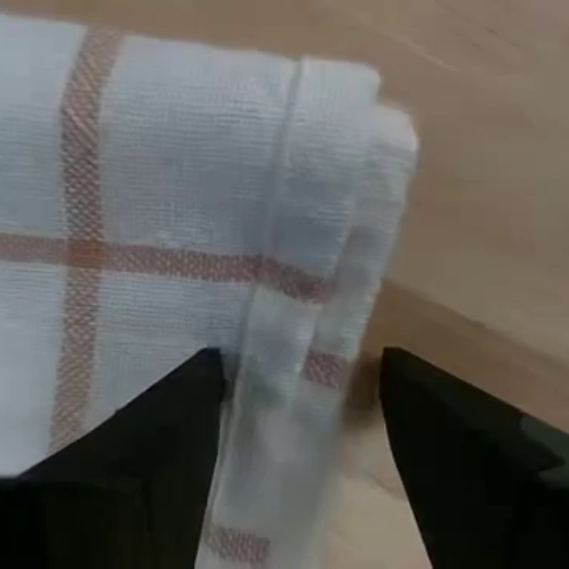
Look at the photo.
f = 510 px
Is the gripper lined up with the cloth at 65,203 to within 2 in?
no

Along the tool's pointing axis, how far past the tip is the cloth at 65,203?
Close to 0.8 cm.

